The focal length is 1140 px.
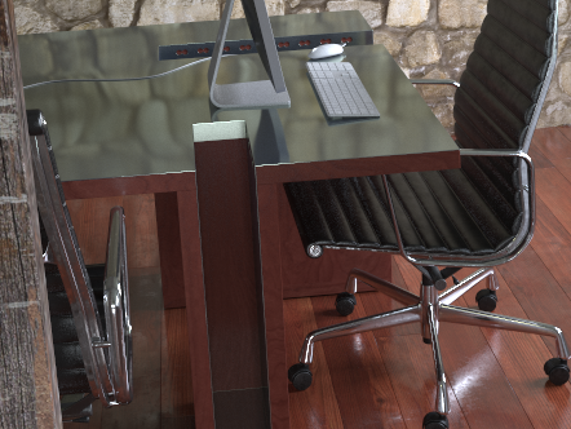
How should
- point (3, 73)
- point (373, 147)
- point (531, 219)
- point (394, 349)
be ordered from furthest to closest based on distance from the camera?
point (394, 349) > point (531, 219) > point (373, 147) > point (3, 73)

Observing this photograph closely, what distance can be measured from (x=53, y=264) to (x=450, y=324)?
153 cm

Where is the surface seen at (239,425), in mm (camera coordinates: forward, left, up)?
(2724, 107, -481)

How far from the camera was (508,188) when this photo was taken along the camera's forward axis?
2640 millimetres

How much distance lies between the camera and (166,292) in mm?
3334

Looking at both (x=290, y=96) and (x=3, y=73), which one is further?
(x=290, y=96)

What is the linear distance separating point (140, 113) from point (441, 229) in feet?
2.48

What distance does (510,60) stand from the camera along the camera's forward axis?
2.71 m

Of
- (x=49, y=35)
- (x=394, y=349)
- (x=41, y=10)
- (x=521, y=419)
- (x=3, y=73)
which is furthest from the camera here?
(x=41, y=10)

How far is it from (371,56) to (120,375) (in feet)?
4.29

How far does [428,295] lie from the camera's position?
2939 mm

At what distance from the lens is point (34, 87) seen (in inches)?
115

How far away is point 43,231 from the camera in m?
1.92

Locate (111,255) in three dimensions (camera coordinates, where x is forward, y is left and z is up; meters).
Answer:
(2.11, 0.32, -0.07)

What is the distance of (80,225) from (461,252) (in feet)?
5.65

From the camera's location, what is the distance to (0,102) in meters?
1.43

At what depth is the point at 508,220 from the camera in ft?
8.69

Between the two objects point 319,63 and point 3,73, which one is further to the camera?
point 319,63

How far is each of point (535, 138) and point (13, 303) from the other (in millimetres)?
3295

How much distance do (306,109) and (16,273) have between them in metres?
1.24

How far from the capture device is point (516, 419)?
278 cm

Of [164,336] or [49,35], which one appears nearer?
[164,336]

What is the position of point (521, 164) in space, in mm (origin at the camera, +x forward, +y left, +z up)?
(2586, -526, 113)
